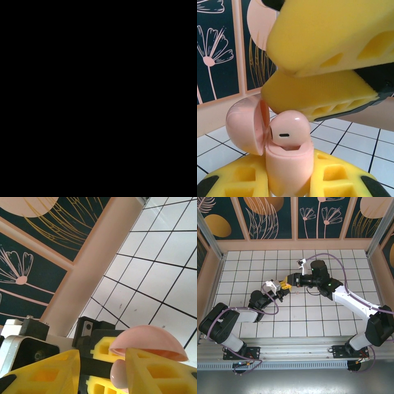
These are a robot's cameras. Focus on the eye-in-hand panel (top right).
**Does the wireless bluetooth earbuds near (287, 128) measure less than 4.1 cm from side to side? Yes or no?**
yes

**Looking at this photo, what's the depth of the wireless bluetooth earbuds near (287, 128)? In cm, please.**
It's 7 cm away.

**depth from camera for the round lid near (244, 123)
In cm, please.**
7 cm or so.

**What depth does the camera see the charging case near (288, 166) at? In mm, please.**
67 mm, roughly.

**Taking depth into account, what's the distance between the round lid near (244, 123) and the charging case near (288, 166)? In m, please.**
Best guess: 0.03 m.

